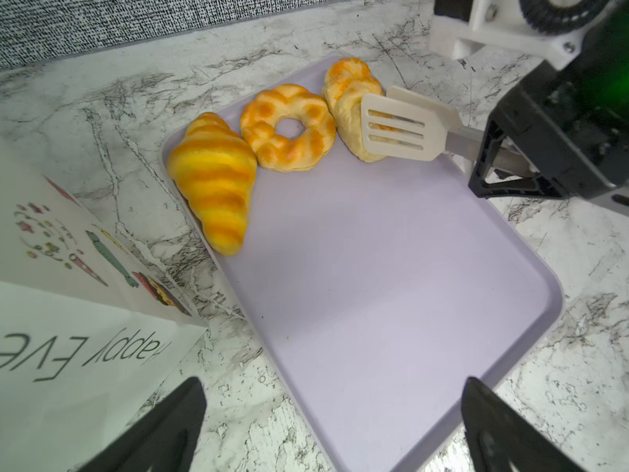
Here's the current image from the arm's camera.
The striped yellow croissant at x=213, y=180 sits 24.6 centimetres from the camera.
A string stretched from the pale twisted roll at x=349, y=102 to the flat lavender tray at x=390, y=286 would measure 18.7 centimetres.
The distance of the striped yellow croissant at x=213, y=180 from the spot at pixel x=100, y=166 is about 15.3 centimetres.
